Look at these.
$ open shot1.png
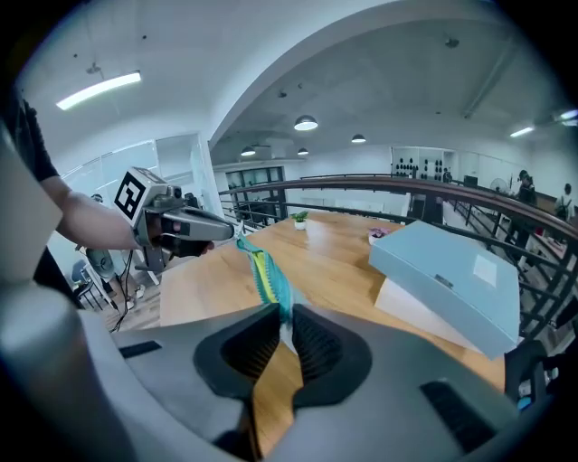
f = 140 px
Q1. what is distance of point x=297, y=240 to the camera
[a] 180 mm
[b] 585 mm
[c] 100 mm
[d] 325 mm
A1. b

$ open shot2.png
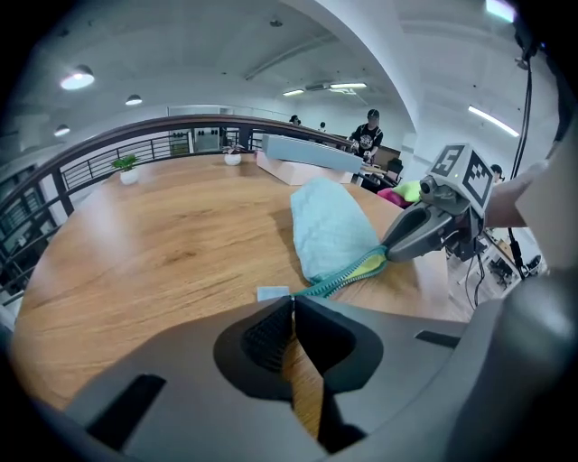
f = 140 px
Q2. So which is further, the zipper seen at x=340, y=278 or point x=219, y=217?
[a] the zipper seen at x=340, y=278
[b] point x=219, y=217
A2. b

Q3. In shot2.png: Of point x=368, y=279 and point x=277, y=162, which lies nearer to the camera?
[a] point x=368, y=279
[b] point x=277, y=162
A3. a

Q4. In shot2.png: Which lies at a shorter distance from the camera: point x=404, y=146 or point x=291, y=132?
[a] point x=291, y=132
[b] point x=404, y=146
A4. a

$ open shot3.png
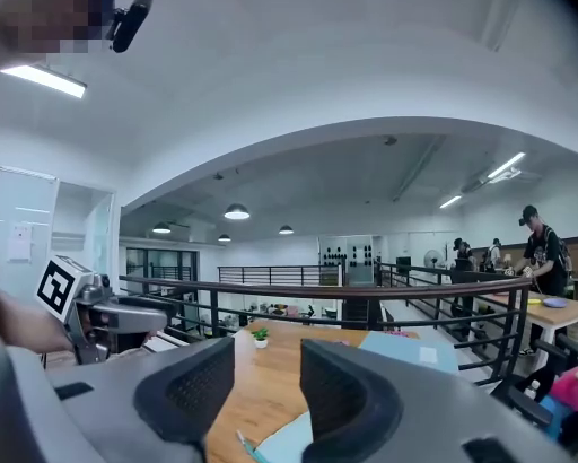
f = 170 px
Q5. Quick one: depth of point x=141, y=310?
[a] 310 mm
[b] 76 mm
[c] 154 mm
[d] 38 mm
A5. c

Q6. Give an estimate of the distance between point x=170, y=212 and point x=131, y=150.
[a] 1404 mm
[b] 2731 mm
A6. b

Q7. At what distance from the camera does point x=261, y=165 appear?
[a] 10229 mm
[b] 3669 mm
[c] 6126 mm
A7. b

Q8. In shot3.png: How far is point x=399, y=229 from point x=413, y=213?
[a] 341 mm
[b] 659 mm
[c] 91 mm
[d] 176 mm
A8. b

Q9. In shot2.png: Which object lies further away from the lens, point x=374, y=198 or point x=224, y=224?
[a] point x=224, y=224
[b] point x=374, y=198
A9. b

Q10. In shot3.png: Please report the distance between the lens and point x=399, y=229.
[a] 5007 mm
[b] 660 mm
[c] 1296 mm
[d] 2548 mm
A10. a

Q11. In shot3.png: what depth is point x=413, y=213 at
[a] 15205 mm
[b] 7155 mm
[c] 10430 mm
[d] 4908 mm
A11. d

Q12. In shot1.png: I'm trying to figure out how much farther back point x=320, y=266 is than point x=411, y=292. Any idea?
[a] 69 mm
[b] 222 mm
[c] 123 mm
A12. b

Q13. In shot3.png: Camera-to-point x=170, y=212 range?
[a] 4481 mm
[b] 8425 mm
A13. a

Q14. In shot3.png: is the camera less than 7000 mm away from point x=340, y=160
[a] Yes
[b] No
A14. a

